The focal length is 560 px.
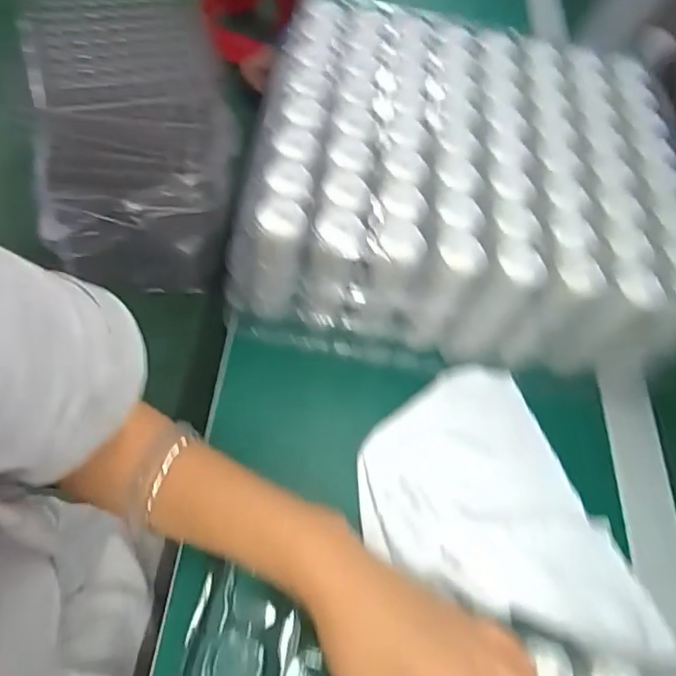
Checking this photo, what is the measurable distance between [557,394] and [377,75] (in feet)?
0.991

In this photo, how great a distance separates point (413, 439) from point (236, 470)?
141 millimetres

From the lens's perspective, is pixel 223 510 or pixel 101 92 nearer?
pixel 223 510

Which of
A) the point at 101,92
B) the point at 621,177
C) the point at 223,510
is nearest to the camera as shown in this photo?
the point at 223,510

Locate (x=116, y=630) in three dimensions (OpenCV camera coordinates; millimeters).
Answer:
(-157, 203, 401)

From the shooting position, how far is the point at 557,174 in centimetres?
42.8

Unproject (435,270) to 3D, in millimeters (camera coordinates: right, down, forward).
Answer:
(64, -47, 376)

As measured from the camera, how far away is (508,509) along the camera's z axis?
40.5cm

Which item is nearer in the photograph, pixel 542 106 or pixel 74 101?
pixel 542 106

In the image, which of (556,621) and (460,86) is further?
(460,86)

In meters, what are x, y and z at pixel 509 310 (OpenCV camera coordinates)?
(0.120, -0.022, 0.407)

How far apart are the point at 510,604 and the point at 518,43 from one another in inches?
18.03

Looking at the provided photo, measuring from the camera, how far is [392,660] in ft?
0.935

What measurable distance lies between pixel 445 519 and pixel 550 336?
0.151m

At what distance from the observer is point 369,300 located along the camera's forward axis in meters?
0.402

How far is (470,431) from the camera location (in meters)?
0.427

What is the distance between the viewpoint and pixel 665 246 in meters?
0.406

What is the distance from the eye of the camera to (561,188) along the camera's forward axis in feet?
1.381

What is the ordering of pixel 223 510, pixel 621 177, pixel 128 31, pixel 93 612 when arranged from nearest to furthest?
pixel 223 510 < pixel 93 612 < pixel 621 177 < pixel 128 31

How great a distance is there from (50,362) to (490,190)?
0.318 metres

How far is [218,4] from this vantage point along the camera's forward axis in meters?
1.515

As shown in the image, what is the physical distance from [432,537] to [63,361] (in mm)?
262

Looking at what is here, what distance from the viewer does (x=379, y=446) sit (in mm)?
404
